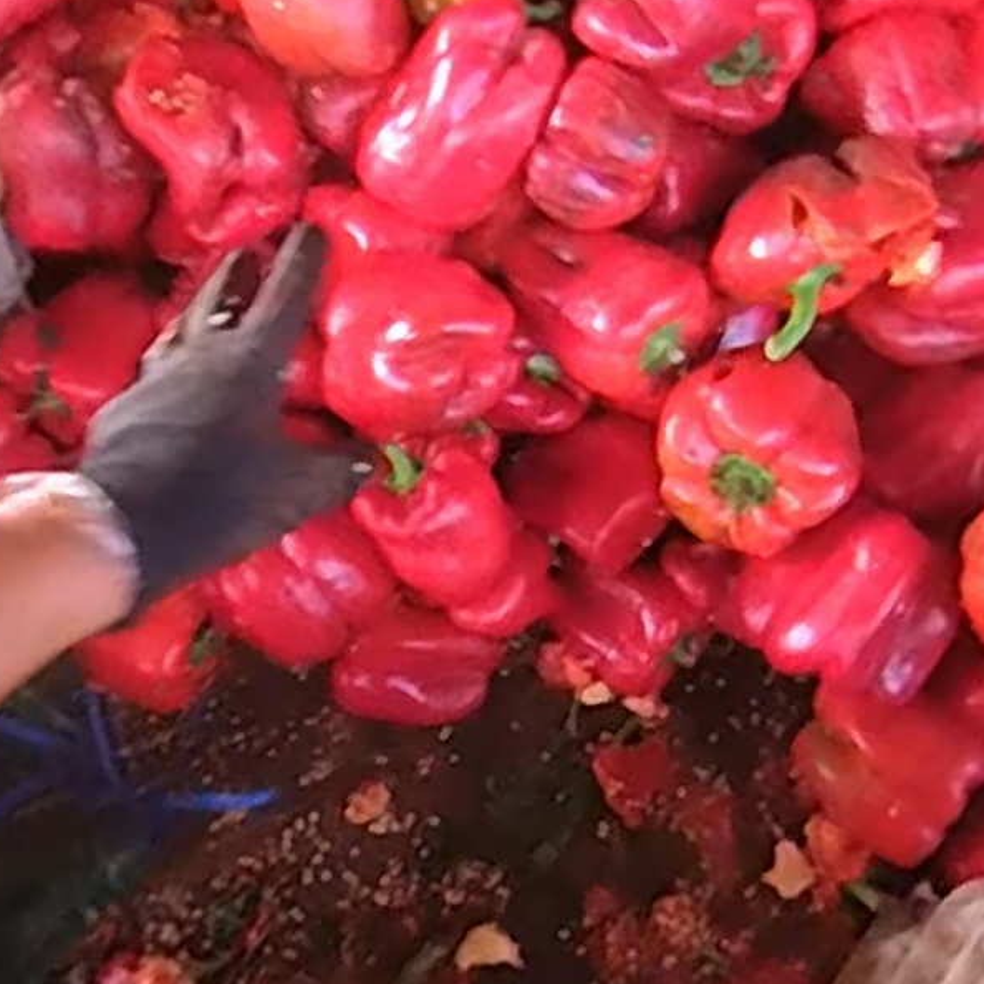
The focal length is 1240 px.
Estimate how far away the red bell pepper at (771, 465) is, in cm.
63.6
